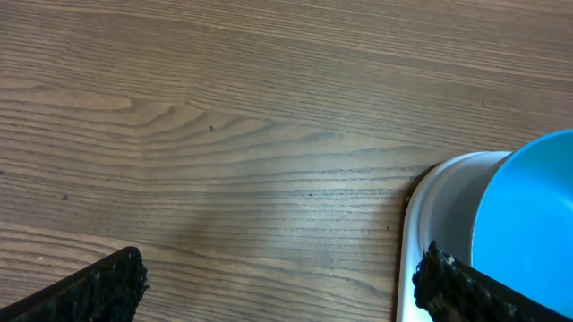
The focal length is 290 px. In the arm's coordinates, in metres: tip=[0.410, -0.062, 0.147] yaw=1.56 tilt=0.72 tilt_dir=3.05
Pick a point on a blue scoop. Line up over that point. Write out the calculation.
Blue scoop: pixel (522, 241)
Going straight down, the gripper lands at: (272, 249)
Error right in the image ~ 0.182 m
Error up in the image ~ 0.008 m
Image right, in the arm's axes = (cos(yaw), sin(yaw)) = (cos(1.56), sin(1.56)) = (0.011, 1.000)
Image up, in the arm's axes = (-sin(yaw), cos(yaw)) = (-1.000, 0.011)
Move = error right * image right + error up * image up = 0.182 * (0.011, 1.000) + 0.008 * (-1.000, 0.011) = (-0.006, 0.182) m
New position = tip + move = (0.410, -0.062) + (-0.006, 0.182) = (0.404, 0.120) m
Distance to move = sqrt((-0.006)**2 + 0.182**2) = 0.182 m
Lined up to begin with (within 0.02 m)? 0.182 >= 0.02, so no
